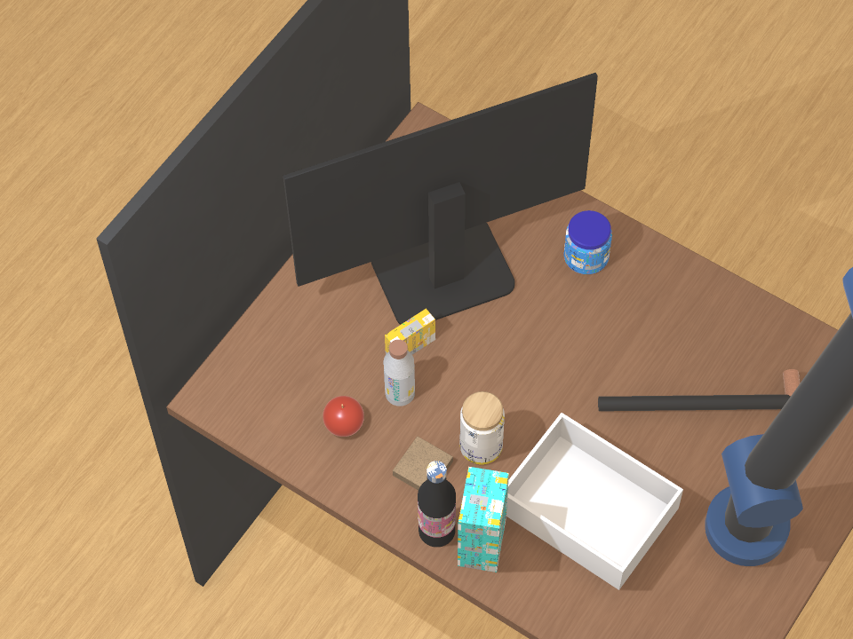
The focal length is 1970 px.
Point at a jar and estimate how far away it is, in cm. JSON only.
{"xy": [587, 242], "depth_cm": 337.3}
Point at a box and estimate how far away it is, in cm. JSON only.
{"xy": [414, 332], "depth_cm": 331.5}
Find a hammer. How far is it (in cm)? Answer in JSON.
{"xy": [703, 400], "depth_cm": 330.0}
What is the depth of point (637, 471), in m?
3.208
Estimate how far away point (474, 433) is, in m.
3.170
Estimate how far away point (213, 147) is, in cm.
303.8
